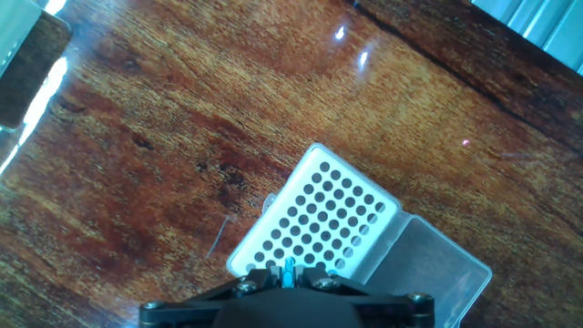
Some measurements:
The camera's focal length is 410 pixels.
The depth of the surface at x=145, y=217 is 36 centimetres.
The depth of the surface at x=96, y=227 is 36 centimetres.
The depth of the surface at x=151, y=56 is 37 centimetres.
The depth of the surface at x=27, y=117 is 37 centimetres.
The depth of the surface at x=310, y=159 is 31 centimetres.
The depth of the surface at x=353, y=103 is 37 centimetres.
